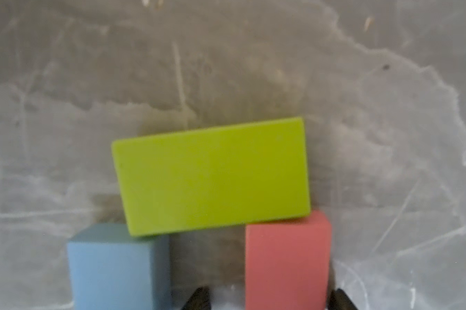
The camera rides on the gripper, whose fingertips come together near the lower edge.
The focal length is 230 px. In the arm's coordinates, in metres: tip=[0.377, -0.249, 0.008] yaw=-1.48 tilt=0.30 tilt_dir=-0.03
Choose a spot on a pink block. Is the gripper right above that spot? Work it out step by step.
Pink block: pixel (285, 285)
Going straight down, the gripper lands at: (265, 302)
Error right in the image ≈ 0.007 m
Error up in the image ≈ 0.015 m
Image right, in the arm's axes = (cos(yaw), sin(yaw)) = (cos(-1.48), sin(-1.48)) = (0.091, -0.996)
Image up, in the arm's axes = (-sin(yaw), cos(yaw)) = (0.996, 0.091)
Move = error right × image right + error up × image up = 0.007 × (0.091, -0.996) + 0.015 × (0.996, 0.091) = (0.016, -0.006) m
Target = tip + move = (0.377, -0.249) + (0.016, -0.006) = (0.393, -0.255) m
Distance to move = √(0.016² + (-0.006)²) = 0.017 m
Lined up (within 0.02 m)? 0.017 < 0.02, so yes
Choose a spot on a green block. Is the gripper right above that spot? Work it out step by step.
Green block: pixel (212, 175)
Going straight down, the gripper lands at: (265, 302)
Error right in the image ≈ -0.017 m
Error up in the image ≈ 0.052 m
Image right, in the arm's axes = (cos(yaw), sin(yaw)) = (cos(-1.48), sin(-1.48)) = (0.091, -0.996)
Image up, in the arm's axes = (-sin(yaw), cos(yaw)) = (0.996, 0.091)
Move = error right × image right + error up × image up = -0.017 × (0.091, -0.996) + 0.052 × (0.996, 0.091) = (0.050, 0.022) m
Target = tip + move = (0.377, -0.249) + (0.050, 0.022) = (0.427, -0.227) m
Distance to move = √(0.050² + 0.022²) = 0.055 m
Lined up (within 0.02 m)? 0.055 ≥ 0.02, so no
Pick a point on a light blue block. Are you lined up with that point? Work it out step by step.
Light blue block: pixel (115, 293)
Going straight down, the gripper lands at: (265, 302)
Error right in the image ≈ -0.052 m
Error up in the image ≈ 0.013 m
Image right, in the arm's axes = (cos(yaw), sin(yaw)) = (cos(-1.48), sin(-1.48)) = (0.091, -0.996)
Image up, in the arm's axes = (-sin(yaw), cos(yaw)) = (0.996, 0.091)
Move = error right × image right + error up × image up = -0.052 × (0.091, -0.996) + 0.013 × (0.996, 0.091) = (0.008, 0.053) m
Target = tip + move = (0.377, -0.249) + (0.008, 0.053) = (0.385, -0.196) m
Distance to move = √(0.008² + 0.053²) = 0.054 m
Lined up (within 0.02 m)? 0.054 ≥ 0.02, so no
